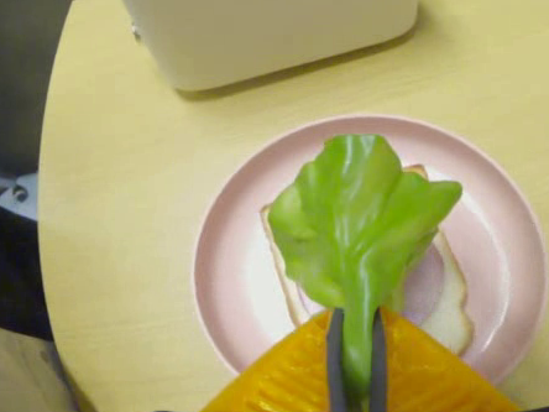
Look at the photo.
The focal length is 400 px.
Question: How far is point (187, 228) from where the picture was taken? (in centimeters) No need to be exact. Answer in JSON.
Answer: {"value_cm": 27}

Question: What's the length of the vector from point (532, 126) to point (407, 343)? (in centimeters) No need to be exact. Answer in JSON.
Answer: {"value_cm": 24}

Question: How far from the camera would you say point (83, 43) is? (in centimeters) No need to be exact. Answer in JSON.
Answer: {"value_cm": 38}

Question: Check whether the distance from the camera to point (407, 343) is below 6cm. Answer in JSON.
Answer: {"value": false}

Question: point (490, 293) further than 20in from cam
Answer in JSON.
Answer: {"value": false}

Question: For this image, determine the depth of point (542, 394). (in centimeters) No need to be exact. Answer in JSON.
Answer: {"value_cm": 19}

